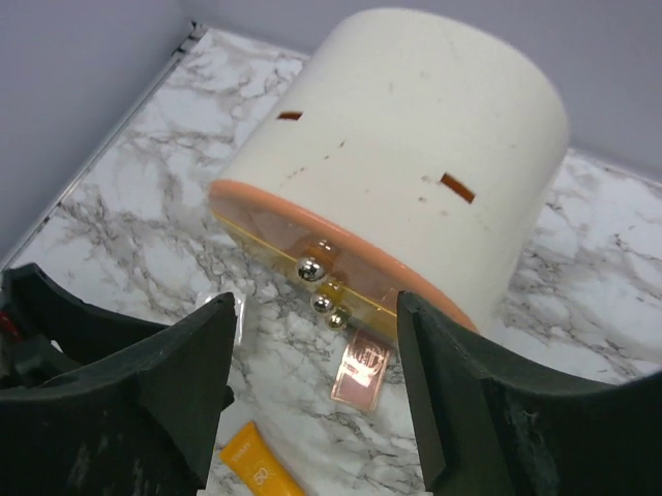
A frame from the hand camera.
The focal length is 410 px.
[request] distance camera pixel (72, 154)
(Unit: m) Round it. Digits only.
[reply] 0.60
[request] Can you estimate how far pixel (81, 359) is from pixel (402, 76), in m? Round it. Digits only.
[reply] 0.28
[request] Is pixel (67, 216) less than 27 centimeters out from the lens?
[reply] Nope
